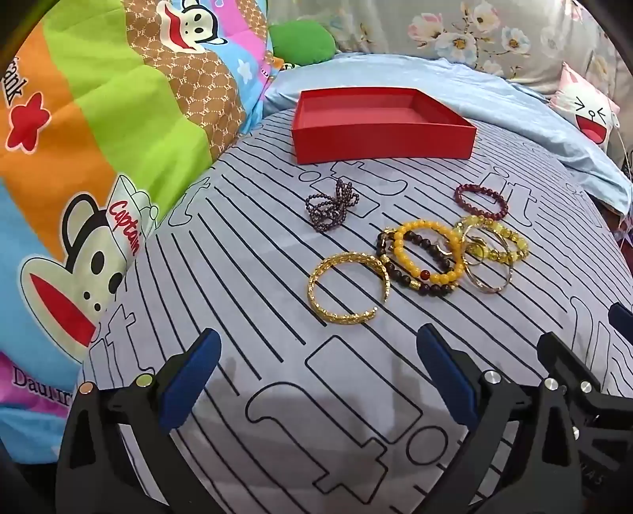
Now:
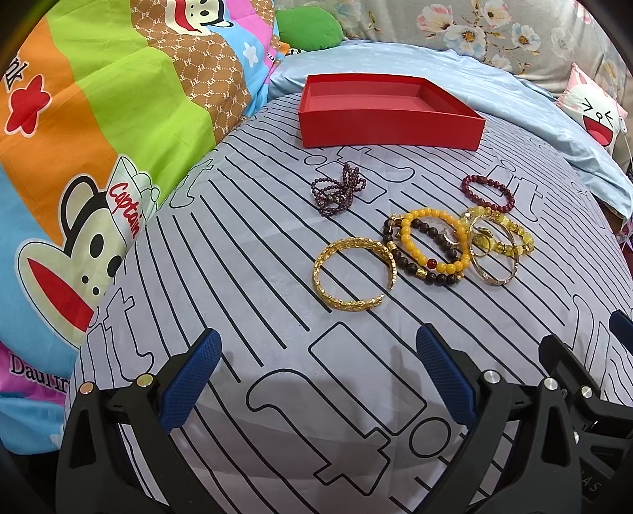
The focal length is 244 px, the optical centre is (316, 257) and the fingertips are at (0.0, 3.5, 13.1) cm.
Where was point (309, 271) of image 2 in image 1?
[305, 287]
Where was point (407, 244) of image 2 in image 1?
[400, 257]
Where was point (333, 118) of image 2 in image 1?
[327, 134]
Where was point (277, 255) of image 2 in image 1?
[273, 271]
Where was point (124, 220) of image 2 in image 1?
[124, 238]
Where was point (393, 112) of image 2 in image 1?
[384, 125]
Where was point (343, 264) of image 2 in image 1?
[338, 279]
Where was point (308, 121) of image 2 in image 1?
[302, 137]
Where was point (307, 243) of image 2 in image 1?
[302, 259]
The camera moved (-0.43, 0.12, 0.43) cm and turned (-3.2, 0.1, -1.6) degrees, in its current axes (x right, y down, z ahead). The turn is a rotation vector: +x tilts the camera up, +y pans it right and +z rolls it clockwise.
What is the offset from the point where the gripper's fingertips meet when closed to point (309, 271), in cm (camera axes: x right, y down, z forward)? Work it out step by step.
Same point in image 1: (305, 287)
Lens distortion: small
Corrected for the turn = (305, 287) rotated by (3.2, -0.1, 1.6) degrees = (304, 273)
Parallax in x = 304 − 309 = -5 px, too small to triangulate
Depth by eye ≈ 17.6 cm
Right of the camera = (x − centre x) × depth / focal length = (309 − 316) × 17.6 / 244 = -0.5 cm
Down from the camera = (y − centre y) × depth / focal length = (271 − 257) × 17.6 / 244 = 1.0 cm
From the fingertips = (right, down, depth) − fingertips = (-0.5, 1.0, 17.6) − (0.0, 3.5, 13.1) = (-0.5, -2.5, 4.5) cm
Would the fingertips close on that exact spot? no
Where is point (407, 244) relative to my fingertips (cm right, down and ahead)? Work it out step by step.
Same point in image 1: (400, 257)
Lens distortion: small
Corrected for the turn = (400, 257) rotated by (3.2, -0.1, 1.6) degrees = (400, 246)
Parallax in x = 400 − 407 = -7 px, too small to triangulate
Depth by eye ≈ 17.0 cm
Right of the camera ≈ 6.7 cm
Down from the camera ≈ -0.9 cm
From the fingertips = (right, down, depth) − fingertips = (6.7, -0.9, 17.0) − (0.0, 3.5, 13.1) = (6.7, -4.4, 3.9) cm
Would the fingertips close on that exact spot? no
